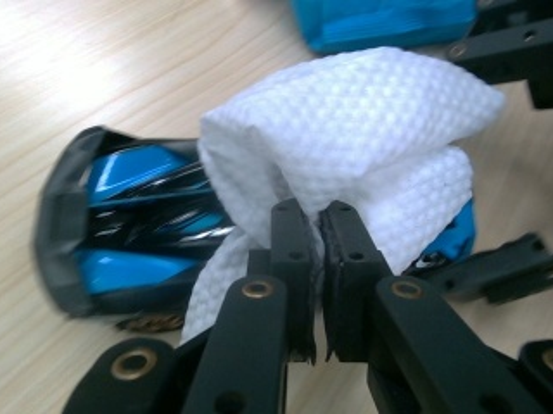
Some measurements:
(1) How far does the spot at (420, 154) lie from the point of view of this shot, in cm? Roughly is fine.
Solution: 10 cm.
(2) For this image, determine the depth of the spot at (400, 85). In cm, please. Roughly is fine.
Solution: 9 cm.
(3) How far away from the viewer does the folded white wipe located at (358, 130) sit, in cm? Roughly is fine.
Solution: 9 cm.
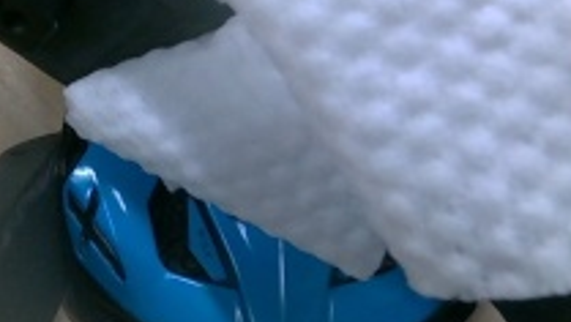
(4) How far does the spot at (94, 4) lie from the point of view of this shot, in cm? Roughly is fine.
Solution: 7 cm.
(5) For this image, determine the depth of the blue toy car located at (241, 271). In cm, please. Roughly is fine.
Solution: 8 cm.
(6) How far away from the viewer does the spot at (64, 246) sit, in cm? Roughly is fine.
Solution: 8 cm.
